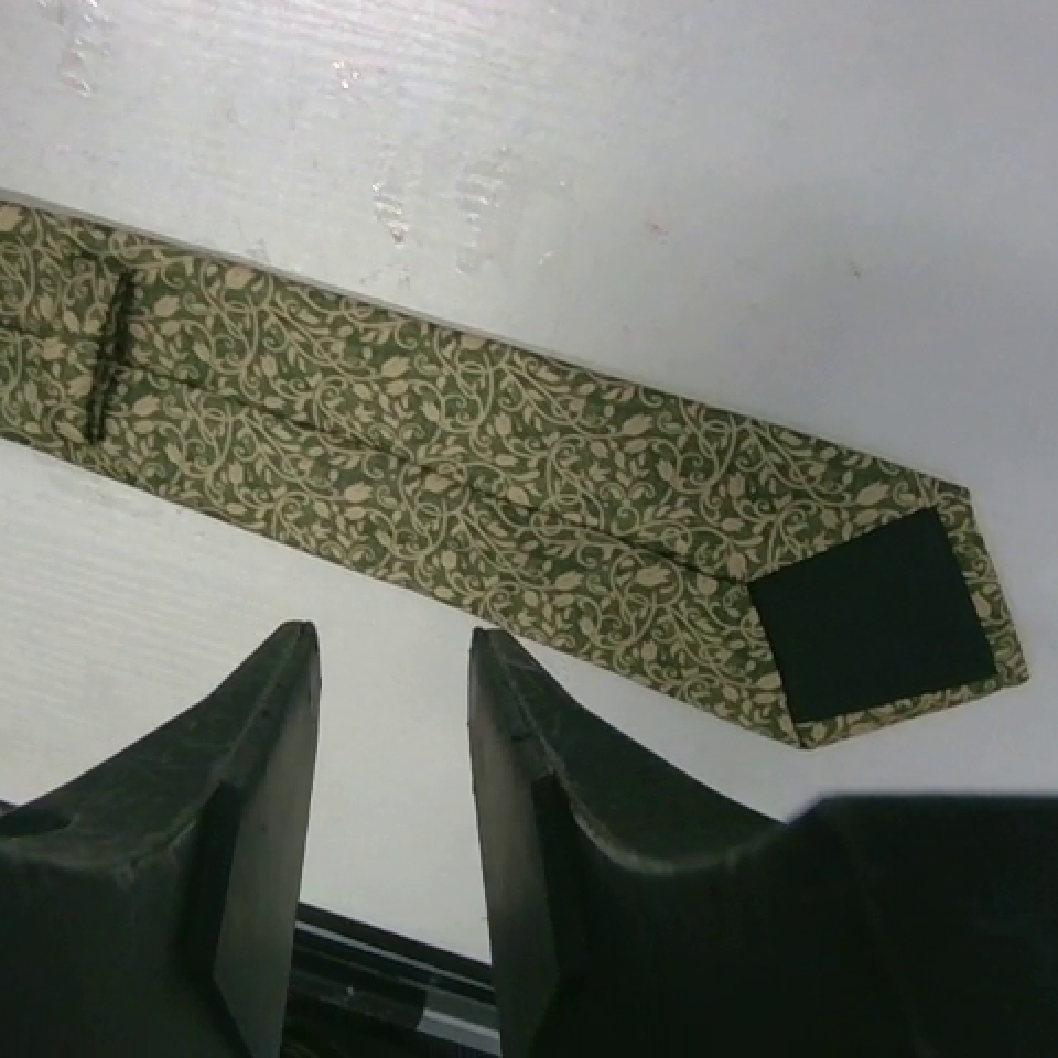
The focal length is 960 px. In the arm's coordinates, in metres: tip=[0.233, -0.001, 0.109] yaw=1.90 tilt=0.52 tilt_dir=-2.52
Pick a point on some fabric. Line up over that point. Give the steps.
Fabric: at (583, 505)
Spot straight below the gripper: (460, 453)
Error right in the image ≈ 0.031 m
Error up in the image ≈ -0.012 m
Image right, in the arm's axes = (cos(yaw), sin(yaw)) = (cos(1.90), sin(1.90)) = (-0.323, 0.946)
Image up, in the arm's axes = (-sin(yaw), cos(yaw)) = (-0.946, -0.323)
Move = error right × image right + error up × image up = 0.031 × (-0.323, 0.946) + (-0.012) × (-0.946, -0.323) = (0.001, 0.033) m
Goal = tip + move = (0.233, -0.001) + (0.001, 0.033) = (0.234, 0.032) m
Distance to move = √(0.001² + 0.033²) = 0.033 m
Lined up to begin with (within 0.02 m)? 0.033 ≥ 0.02, so no
